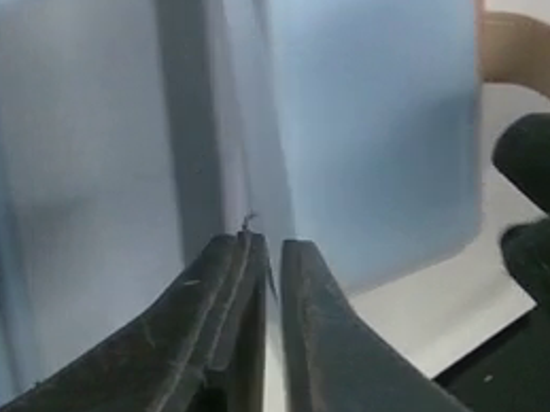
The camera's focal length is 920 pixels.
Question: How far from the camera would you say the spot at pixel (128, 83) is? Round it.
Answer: About 18 cm.

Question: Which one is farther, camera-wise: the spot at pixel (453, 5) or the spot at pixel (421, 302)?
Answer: The spot at pixel (421, 302).

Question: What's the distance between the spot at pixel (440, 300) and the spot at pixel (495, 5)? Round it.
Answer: About 9 cm.

